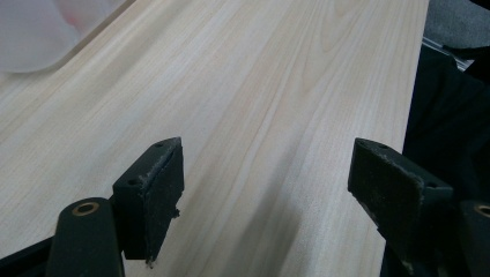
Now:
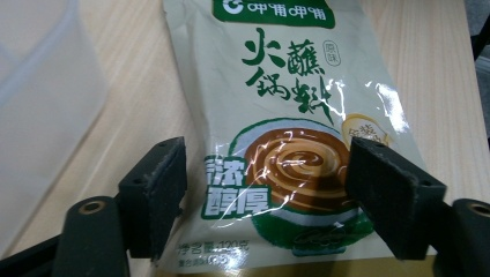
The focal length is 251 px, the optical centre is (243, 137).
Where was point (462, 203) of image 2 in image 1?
on the gripper
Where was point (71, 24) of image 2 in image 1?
out of view
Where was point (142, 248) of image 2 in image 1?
on the gripper
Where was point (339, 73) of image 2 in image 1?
out of view
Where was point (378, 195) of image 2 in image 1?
on the gripper
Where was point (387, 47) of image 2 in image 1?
out of view
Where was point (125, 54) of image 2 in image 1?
out of view
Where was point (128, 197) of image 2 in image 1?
on the gripper
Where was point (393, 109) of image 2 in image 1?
out of view
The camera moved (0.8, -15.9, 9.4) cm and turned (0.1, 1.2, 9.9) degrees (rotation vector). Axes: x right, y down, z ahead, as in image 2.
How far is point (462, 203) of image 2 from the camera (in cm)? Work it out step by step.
Same point in image 1: it moves with the camera, so can't triangulate
Depth by eye ≈ 6.0 cm
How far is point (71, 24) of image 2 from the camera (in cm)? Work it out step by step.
Same point in image 1: out of view, so can't triangulate
Depth by eye ≈ 10.0 cm
